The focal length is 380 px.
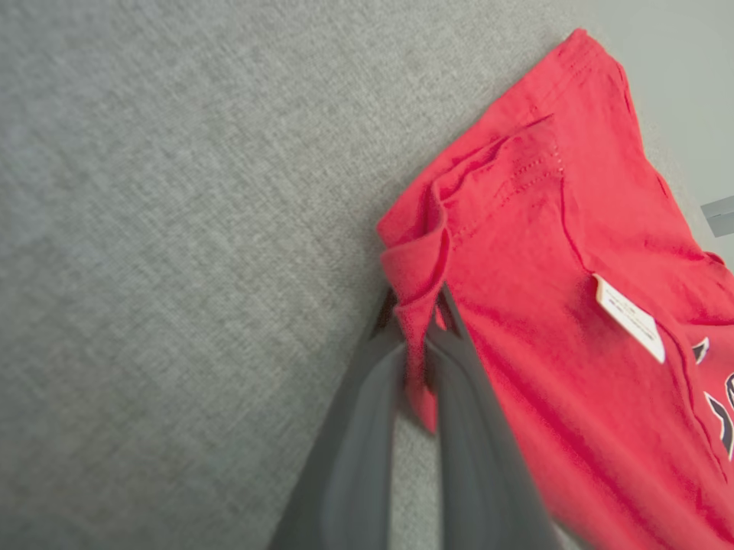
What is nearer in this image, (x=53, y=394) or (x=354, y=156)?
(x=53, y=394)

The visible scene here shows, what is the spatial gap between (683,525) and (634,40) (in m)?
0.670

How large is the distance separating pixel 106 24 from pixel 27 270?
0.052 m

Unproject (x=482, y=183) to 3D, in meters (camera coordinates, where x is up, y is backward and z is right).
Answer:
(0.029, -0.116, 0.037)

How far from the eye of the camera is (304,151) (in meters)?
0.093

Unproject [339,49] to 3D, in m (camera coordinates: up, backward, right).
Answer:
(0.064, -0.104, -0.008)

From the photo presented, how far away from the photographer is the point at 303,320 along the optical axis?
0.287 ft

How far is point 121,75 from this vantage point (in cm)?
7.7

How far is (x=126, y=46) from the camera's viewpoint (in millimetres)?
78

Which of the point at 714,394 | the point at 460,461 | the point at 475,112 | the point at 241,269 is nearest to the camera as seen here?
the point at 460,461

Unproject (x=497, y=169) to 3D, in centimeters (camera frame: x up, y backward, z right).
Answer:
(3.5, -12.0, 4.4)

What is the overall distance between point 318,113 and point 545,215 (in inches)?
3.35

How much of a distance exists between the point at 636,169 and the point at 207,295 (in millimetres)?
213

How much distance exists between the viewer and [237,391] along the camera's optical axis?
0.080 metres

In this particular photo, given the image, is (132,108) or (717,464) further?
(717,464)

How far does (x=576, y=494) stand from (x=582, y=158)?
0.443 feet

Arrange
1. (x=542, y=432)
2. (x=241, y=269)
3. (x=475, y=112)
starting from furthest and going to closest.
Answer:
(x=475, y=112), (x=542, y=432), (x=241, y=269)

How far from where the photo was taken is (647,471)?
12.1 cm

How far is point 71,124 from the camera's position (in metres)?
0.073

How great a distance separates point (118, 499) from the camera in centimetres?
7.0

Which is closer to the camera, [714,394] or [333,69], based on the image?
[333,69]

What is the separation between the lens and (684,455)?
13.7cm
